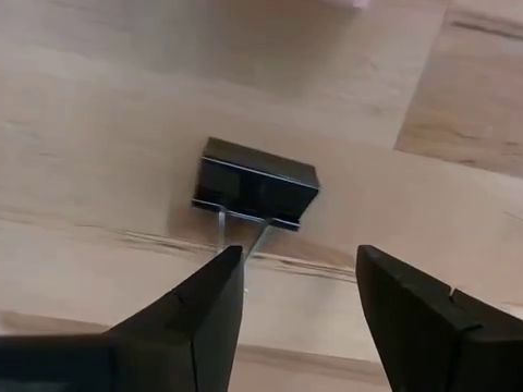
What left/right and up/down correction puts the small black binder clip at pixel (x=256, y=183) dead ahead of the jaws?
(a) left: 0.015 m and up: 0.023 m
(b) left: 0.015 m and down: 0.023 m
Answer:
(a)
